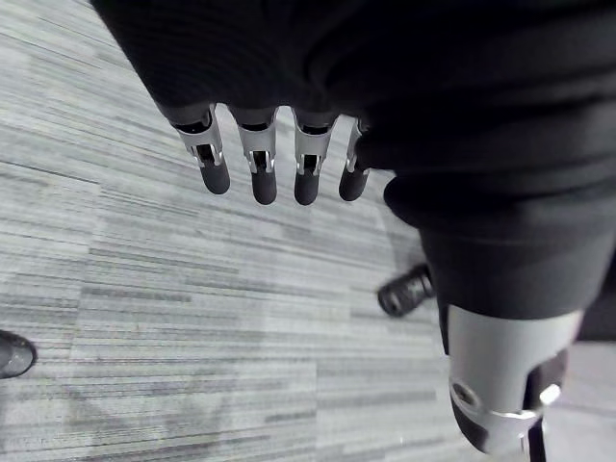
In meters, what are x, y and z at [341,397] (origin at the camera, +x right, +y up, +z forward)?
(0.058, -0.366, 0.673)

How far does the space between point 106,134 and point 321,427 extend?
28.64 inches

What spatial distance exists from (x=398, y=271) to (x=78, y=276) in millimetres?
767

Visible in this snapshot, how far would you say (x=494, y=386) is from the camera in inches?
4.46

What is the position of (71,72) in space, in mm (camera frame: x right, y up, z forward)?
(-446, 305, 527)

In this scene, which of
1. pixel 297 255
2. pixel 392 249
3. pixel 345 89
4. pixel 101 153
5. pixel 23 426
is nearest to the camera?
pixel 345 89

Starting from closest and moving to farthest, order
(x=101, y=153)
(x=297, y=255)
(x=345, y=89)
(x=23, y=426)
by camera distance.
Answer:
1. (x=345, y=89)
2. (x=23, y=426)
3. (x=101, y=153)
4. (x=297, y=255)

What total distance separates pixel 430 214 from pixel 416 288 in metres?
0.80

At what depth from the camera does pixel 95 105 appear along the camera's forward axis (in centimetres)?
53.8

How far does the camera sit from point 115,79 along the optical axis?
567mm

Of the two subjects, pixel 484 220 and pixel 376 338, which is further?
pixel 376 338

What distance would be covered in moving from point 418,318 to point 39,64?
1047 millimetres

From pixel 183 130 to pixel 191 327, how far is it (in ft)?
1.65

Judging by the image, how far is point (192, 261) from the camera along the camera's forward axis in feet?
1.86

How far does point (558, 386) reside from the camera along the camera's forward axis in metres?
0.11

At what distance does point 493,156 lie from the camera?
6.1cm

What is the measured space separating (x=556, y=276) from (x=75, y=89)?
0.73 m

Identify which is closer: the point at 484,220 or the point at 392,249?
the point at 484,220

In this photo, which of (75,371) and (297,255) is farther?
(297,255)

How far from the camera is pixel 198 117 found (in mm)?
103

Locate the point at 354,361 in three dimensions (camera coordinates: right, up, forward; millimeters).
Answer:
(95, -301, 719)

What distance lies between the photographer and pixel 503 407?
11.9cm

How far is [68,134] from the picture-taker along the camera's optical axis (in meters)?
0.50
